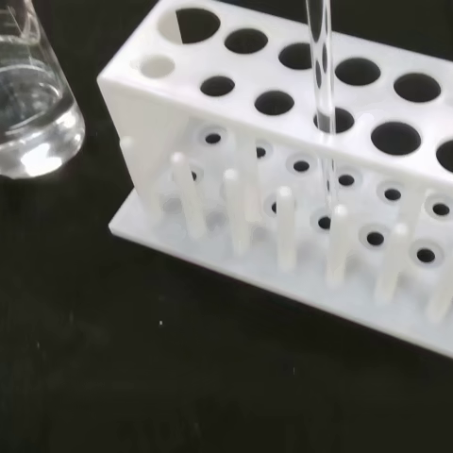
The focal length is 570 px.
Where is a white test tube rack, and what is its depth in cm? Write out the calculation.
Pixel: (135, 117)
Edge pixels: (296, 300), (390, 46)
Apparent span = sqrt((390 - 296)^2 + (300 - 46)^2) = 271 px
True span: about 13.3 cm
Depth = focal length * true span / apparent span = 570 * 13.3 / 271 = 28.0 cm
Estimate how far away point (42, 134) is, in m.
0.328
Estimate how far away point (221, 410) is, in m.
0.271
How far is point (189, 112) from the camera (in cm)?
26.0
